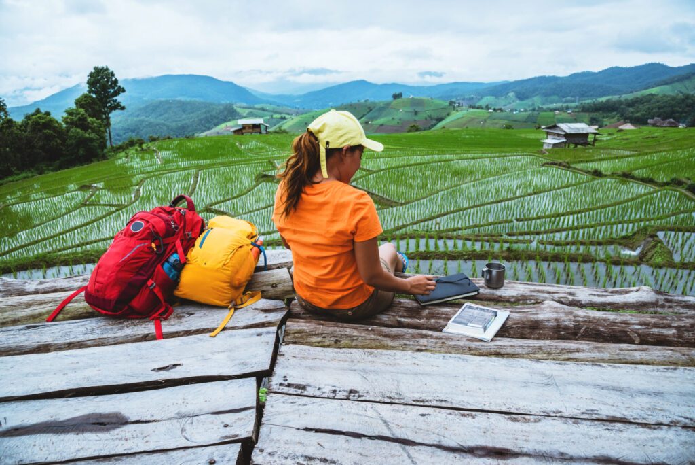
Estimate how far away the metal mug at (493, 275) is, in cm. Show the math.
Endpoints: (493, 262), (493, 288)
True size ~ 19.9 cm
Apparent size = 288 - 262 = 26 px
Focal length ~ 380 px
Distance from the camera = focal length * true size / apparent size = 380 * 19.9 / 26 = 290.8 cm
